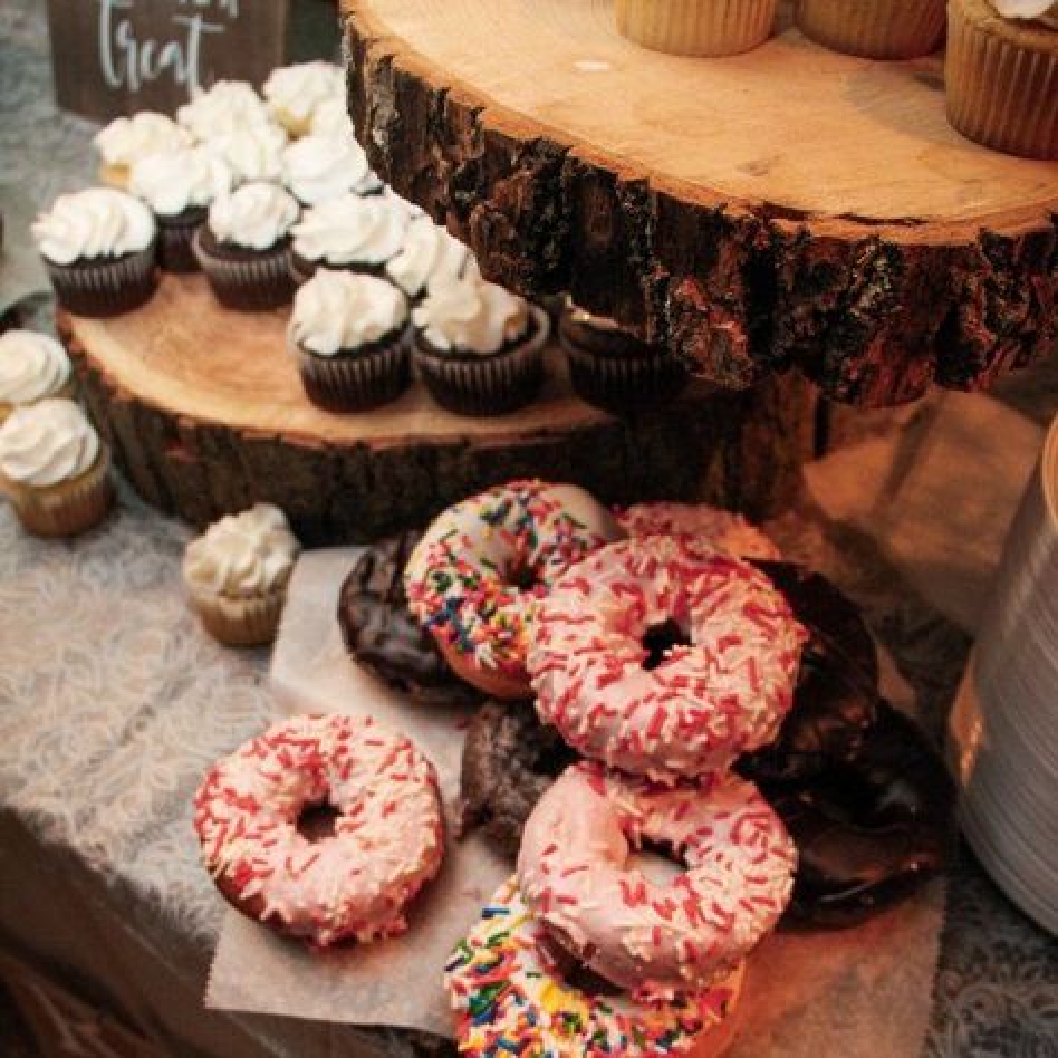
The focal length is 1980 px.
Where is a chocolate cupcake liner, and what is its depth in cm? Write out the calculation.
Position in the image: (487, 376)
Edge pixels: (427, 387), (543, 360)
Span in the image = √((543 − 427)² + (387 − 360)²) = 119 px
Physical span ≈ 5.2 cm
Distance = focal length × physical span ÷ span in the image = 1980 × 5.2 ÷ 119 = 86.5 cm
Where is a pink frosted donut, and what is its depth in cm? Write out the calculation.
Position in the image: (641, 905)
Edge pixels: (518, 858), (789, 891)
Span in the image = √((789 − 518)² + (891 − 858)²) = 273 px
Physical span ≈ 9.6 cm
Distance = focal length × physical span ÷ span in the image = 1980 × 9.6 ÷ 273 = 69.6 cm
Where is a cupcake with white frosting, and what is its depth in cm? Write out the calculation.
Position in the image: (478, 347)
Edge pixels: (438, 284), (518, 407)
Span in the image = √((518 − 438)² + (407 − 284)²) = 147 px
Physical span ≈ 6.4 cm
Distance = focal length × physical span ÷ span in the image = 1980 × 6.4 ÷ 147 = 86.2 cm
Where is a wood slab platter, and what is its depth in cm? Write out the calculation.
Position in the image: (407, 451)
Edge pixels: (85, 398), (809, 458)
Span in the image = √((809 − 85)² + (458 − 398)²) = 726 px
Physical span ≈ 32.9 cm
Distance = focal length × physical span ÷ span in the image = 1980 × 32.9 ÷ 726 = 89.7 cm
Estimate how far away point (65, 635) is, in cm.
90.3
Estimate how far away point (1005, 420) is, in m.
1.00
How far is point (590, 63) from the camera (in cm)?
69.5
